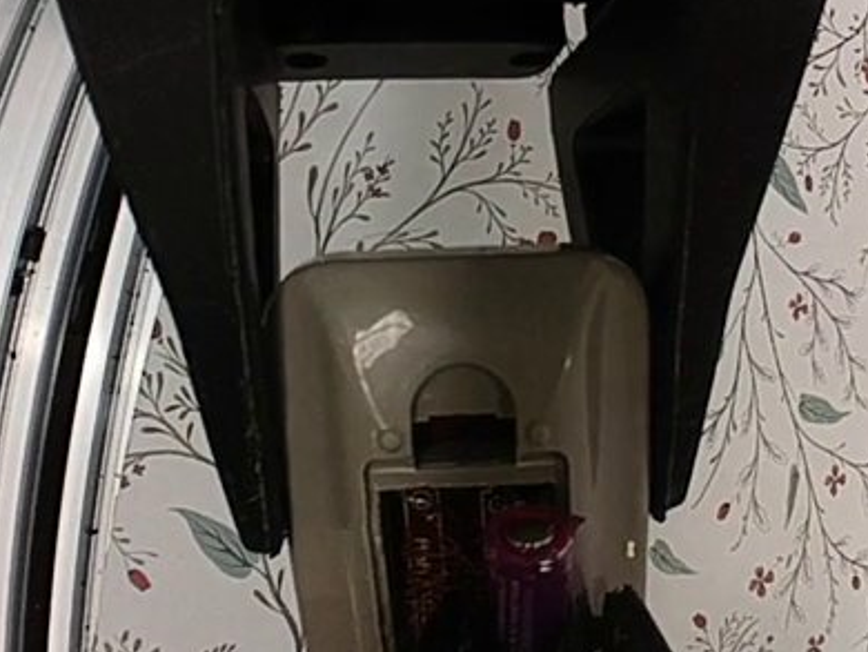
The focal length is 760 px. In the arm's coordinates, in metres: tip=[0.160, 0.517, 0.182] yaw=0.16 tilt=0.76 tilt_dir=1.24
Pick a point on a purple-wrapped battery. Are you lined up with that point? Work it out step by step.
Purple-wrapped battery: pixel (528, 539)
Spot straight below the gripper: (538, 616)
Gap right in the picture ≈ -0.008 m
Gap up in the picture ≈ 0.014 m
Picture right, in the arm's axes = (cos(yaw), sin(yaw)) = (cos(0.16), sin(0.16)) = (0.987, 0.159)
Picture up, in the arm's axes = (-sin(yaw), cos(yaw)) = (-0.159, 0.987)
Move = gap right * picture right + gap up * picture up = -0.008 * (0.987, 0.159) + 0.014 * (-0.159, 0.987) = (-0.010, 0.013) m
Target = tip + move = (0.160, 0.517) + (-0.010, 0.013) = (0.150, 0.530) m
Distance to move = sqrt((-0.010)^2 + 0.013^2) = 0.016 m
Lined up (within 0.02 m)? 0.016 < 0.02, so yes
